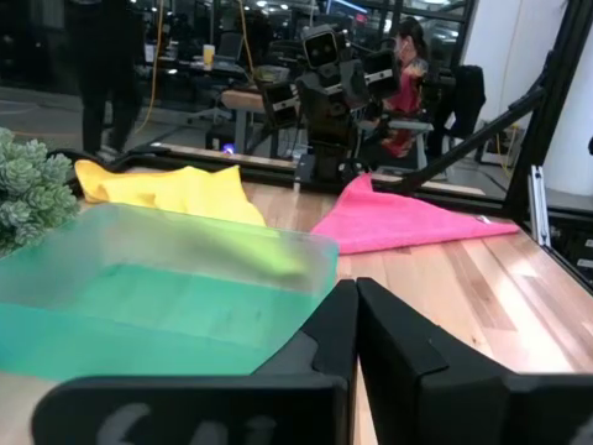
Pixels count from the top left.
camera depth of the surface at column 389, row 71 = 558 mm
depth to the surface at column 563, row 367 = 362 mm
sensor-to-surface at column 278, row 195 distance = 704 mm
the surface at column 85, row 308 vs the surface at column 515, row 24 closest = the surface at column 85, row 308
